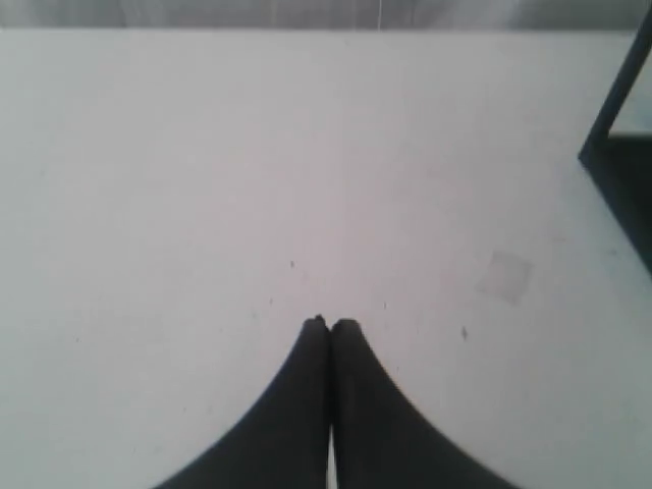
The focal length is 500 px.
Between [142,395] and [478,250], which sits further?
[478,250]

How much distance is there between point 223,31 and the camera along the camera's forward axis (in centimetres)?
65.1

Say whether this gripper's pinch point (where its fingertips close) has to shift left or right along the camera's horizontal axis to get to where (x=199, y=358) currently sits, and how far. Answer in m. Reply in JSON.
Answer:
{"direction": "left", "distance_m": 0.079}

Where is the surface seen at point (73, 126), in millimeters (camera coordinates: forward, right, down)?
(489, -242, -92)

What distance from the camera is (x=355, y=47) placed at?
61.1 cm

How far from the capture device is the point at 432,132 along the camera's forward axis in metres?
0.48

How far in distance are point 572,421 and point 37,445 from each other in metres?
0.30

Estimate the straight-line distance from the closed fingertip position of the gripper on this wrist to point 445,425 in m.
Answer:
0.19

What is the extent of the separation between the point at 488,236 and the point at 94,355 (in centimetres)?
28.6

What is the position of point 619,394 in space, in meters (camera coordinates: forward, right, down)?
(0.292, 0.170, 0.100)

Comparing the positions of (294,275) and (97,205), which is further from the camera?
(97,205)

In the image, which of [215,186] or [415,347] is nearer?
[415,347]

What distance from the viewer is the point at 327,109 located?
51.2cm

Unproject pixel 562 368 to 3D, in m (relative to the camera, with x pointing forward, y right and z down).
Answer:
(0.305, 0.144, 0.088)

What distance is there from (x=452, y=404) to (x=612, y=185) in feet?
0.78

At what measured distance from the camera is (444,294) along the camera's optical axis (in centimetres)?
34.5

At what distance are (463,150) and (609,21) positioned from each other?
36.7cm

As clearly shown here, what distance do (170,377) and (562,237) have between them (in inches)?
11.60

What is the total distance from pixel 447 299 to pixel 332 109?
0.25 m

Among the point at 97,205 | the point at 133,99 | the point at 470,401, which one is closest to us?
the point at 470,401

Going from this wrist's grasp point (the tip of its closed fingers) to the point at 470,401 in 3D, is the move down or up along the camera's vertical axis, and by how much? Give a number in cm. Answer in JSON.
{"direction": "down", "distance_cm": 7.2}

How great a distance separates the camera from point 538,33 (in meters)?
0.63

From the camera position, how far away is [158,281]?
1.161 feet

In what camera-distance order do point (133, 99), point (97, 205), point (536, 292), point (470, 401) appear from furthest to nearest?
point (133, 99) → point (97, 205) → point (536, 292) → point (470, 401)

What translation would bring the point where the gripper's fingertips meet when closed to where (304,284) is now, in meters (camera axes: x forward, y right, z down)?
(0.231, -0.016, 0.012)

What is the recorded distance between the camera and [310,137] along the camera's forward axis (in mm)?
477

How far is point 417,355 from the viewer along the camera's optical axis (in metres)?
0.31
